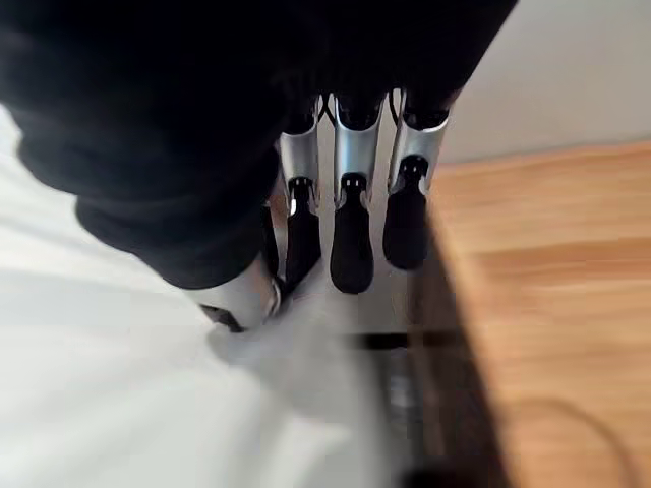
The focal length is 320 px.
Camera-to-surface at (x=255, y=221) range (cm)? Reply in plain English. The image puts the surface at (x=255, y=221) at a depth of 7.6 cm.
The surface at (x=343, y=189) closer than 10 cm to the lens? No.
Check: the surface at (x=567, y=460) nearer than 30 cm to camera? Yes.
Is the surface at (x=267, y=281) less than 5.5 cm out from the lens? No.
what depth is the surface at (x=341, y=85) at
Report lengths in cm. Reply in plain English. The camera's distance to the surface at (x=341, y=85) comes out to 7.4 cm.
If I'm looking through this camera, how far away is the surface at (x=263, y=196) (cm)? Reply in plain English. Along the camera's viewing axis, the surface at (x=263, y=196) is 7.0 cm out.
